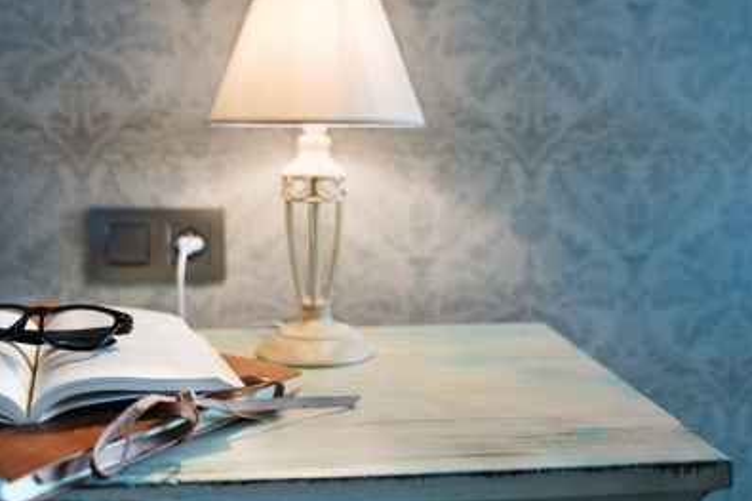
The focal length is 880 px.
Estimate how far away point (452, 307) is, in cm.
103.1
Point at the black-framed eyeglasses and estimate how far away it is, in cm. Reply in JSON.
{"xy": [48, 322], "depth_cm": 75.3}
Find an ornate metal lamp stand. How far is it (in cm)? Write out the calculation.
Pixel: (316, 296)
Opposite edges: (313, 128), (316, 366)
Size in pixels = sqrt((316 - 313)^2 + (366 - 128)^2) = 238 px
Actual size: about 22.7 cm
Depth = focal length * actual size / size in pixels = 880 * 22.7 / 238 = 83.9 cm
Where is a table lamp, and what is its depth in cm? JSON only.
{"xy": [316, 90], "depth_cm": 76.2}
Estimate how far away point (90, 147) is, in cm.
97.1
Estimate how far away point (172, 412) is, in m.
0.619
